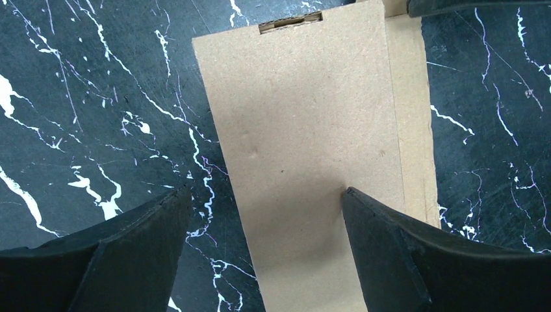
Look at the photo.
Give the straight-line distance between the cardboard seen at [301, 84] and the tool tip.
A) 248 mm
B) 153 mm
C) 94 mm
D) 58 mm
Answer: D) 58 mm
